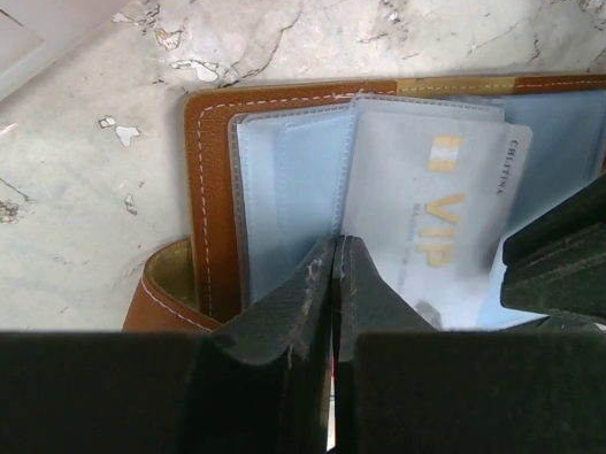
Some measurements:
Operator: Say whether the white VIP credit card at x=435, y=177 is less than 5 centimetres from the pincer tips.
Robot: Yes
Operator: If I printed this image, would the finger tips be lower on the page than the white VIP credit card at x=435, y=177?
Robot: Yes
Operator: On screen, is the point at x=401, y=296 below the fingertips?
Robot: Yes
